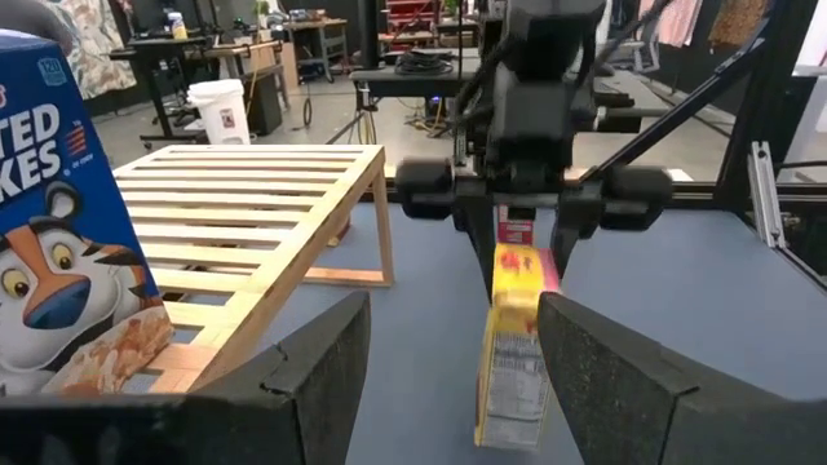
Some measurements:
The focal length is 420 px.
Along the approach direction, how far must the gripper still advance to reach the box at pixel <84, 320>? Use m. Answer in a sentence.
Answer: Along the gripper's pointing direction, the box at pixel <84, 320> lies ahead of the fingertips by 0.027 m.
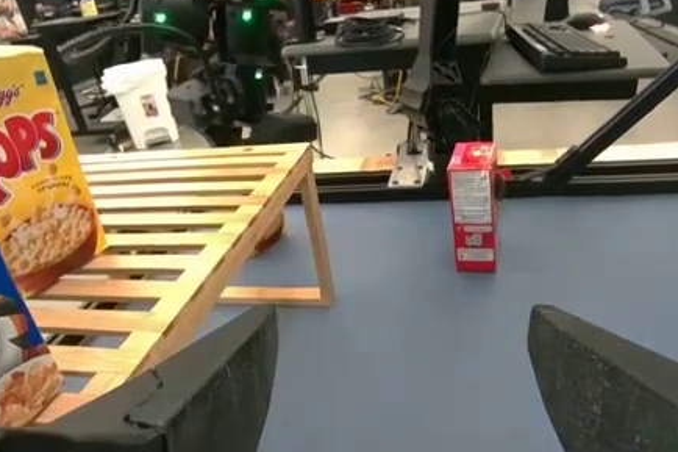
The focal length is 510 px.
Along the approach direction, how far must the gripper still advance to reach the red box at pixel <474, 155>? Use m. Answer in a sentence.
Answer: Along the gripper's pointing direction, the red box at pixel <474, 155> lies ahead of the fingertips by 0.398 m.
